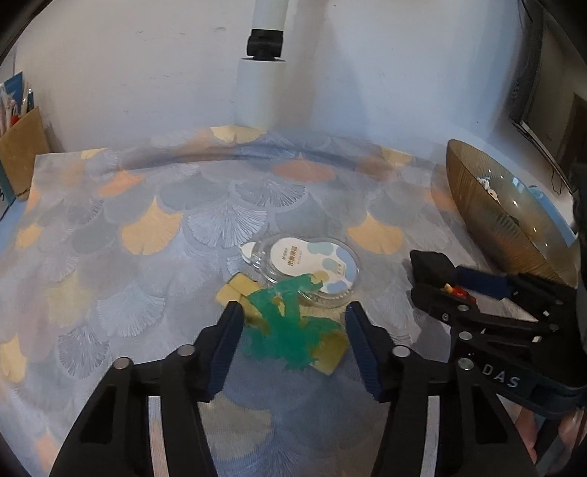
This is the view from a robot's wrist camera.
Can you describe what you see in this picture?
A black gripper is over a surface with a scalloped pattern, with a teal and yellow object between its fingers, a clear rounded item with a white label just beyond, and a brown bowl at the right.

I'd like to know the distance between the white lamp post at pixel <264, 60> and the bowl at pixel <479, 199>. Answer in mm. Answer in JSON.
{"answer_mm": 232}

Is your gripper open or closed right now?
My gripper is partly open, with its fingers apart on either side of something.

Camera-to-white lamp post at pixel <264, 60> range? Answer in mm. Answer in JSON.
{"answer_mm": 158}

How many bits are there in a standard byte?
A standard byte has eight bits.

